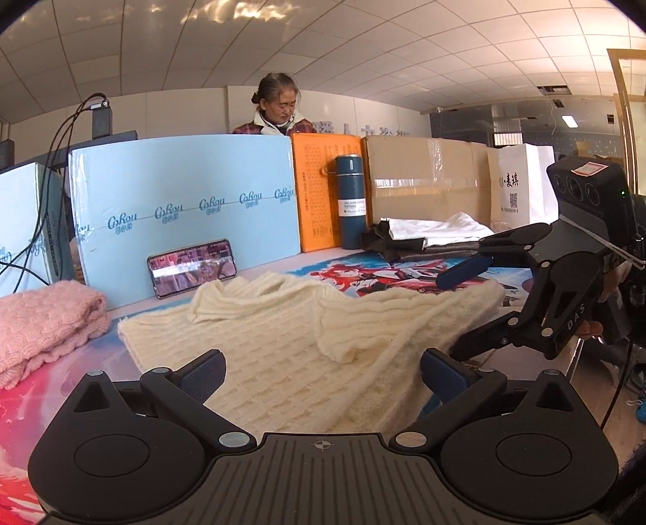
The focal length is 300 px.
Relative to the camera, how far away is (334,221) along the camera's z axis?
0.741m

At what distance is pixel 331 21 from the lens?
2.170 metres

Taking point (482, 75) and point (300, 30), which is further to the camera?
point (482, 75)

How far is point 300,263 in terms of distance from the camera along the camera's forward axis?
0.608m

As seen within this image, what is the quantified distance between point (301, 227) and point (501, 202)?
646 mm

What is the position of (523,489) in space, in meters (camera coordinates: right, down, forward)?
(0.037, 0.039, 0.036)

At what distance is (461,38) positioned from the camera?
231.0 centimetres

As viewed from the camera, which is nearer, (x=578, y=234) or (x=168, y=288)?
(x=578, y=234)

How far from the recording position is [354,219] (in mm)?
693

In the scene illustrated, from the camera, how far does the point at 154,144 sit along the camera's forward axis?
426 mm

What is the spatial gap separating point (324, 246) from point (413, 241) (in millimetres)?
268

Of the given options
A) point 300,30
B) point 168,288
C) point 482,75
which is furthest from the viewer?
point 482,75

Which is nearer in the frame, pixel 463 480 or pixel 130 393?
pixel 463 480

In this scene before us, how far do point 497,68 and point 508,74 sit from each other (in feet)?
1.003

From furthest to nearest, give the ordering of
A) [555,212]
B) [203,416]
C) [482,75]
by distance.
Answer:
[482,75]
[555,212]
[203,416]

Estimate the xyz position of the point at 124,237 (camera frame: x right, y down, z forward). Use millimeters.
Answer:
(-333, -68, 419)

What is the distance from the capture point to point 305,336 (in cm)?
26.2

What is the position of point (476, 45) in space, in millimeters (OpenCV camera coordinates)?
(1773, -2720, 2384)

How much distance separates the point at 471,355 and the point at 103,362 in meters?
0.346

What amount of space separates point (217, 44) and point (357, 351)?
11.502 feet

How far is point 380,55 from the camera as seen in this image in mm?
3005

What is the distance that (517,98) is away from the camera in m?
3.867

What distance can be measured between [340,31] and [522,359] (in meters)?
3.463
